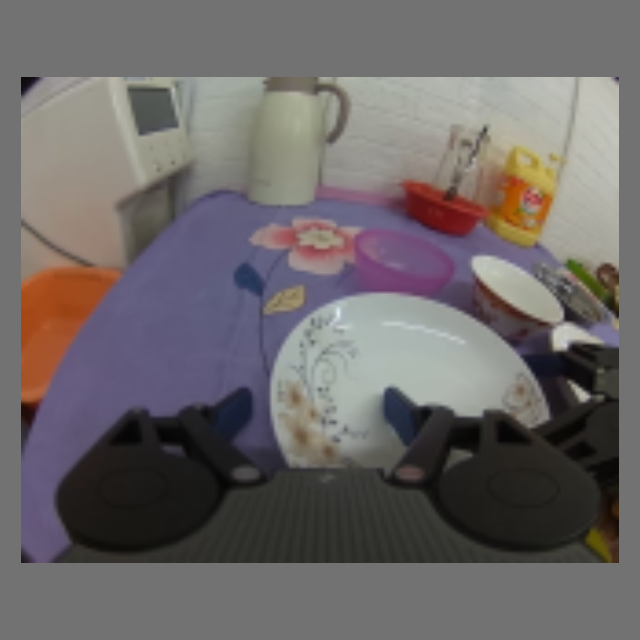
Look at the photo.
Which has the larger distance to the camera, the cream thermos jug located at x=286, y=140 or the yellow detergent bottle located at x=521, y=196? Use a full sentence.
Of the cream thermos jug located at x=286, y=140 and the yellow detergent bottle located at x=521, y=196, the camera is farther from the yellow detergent bottle.

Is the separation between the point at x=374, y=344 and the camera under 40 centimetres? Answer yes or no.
yes

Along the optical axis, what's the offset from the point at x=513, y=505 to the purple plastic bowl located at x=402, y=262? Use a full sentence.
Relative to the camera, the purple plastic bowl located at x=402, y=262 is deeper than the point at x=513, y=505 by 24.8 centimetres.

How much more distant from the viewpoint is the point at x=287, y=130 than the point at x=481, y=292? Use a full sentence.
Relative to the camera, the point at x=287, y=130 is deeper than the point at x=481, y=292 by 13.9 centimetres.

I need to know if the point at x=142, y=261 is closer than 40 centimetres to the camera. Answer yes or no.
yes

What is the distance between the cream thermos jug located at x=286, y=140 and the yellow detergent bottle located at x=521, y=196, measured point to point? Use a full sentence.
The direct distance between the cream thermos jug located at x=286, y=140 and the yellow detergent bottle located at x=521, y=196 works out to 50.7 centimetres.

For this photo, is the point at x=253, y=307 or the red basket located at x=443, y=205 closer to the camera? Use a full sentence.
The point at x=253, y=307 and the red basket located at x=443, y=205 differ in depth, and the closer of them is the point at x=253, y=307.

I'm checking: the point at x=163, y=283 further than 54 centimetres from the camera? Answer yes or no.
no

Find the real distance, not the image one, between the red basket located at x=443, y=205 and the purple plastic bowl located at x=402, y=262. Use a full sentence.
The segment joining the red basket located at x=443, y=205 and the purple plastic bowl located at x=402, y=262 has a length of 21.3 centimetres.

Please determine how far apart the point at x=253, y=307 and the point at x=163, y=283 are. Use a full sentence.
As the crow flies, the point at x=253, y=307 to the point at x=163, y=283 is 10.0 centimetres.

